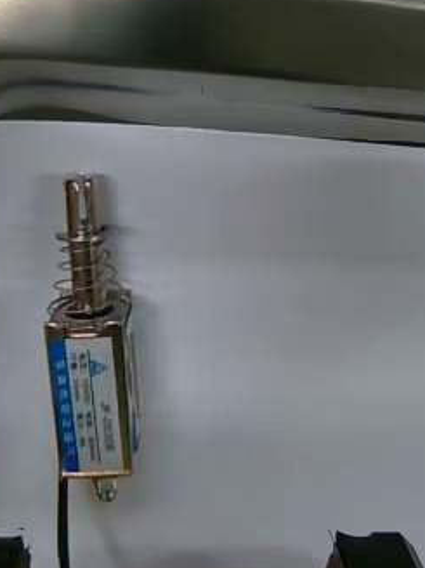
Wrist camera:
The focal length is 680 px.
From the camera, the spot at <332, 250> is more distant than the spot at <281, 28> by 0.04 m.
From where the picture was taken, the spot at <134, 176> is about 0.12 m away.
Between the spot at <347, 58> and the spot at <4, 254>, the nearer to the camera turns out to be the spot at <347, 58>.
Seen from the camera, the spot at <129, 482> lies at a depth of 0.14 m.
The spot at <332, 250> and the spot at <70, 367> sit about 0.05 m from each other.
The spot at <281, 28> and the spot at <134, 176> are 0.04 m apart.
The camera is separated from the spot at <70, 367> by 0.11 m.
